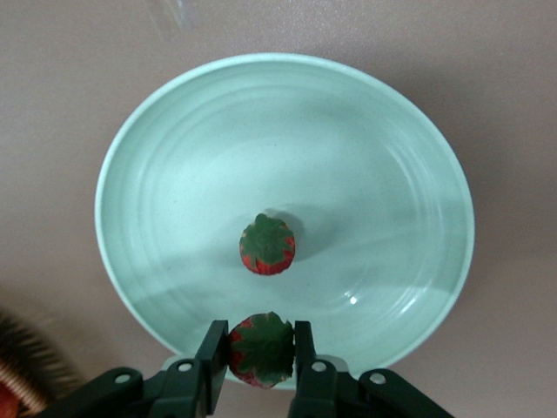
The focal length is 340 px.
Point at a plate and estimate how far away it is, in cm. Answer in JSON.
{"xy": [174, 148], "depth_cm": 18.0}
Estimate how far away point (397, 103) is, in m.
0.143
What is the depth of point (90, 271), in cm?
22.7
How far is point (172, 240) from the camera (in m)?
0.206
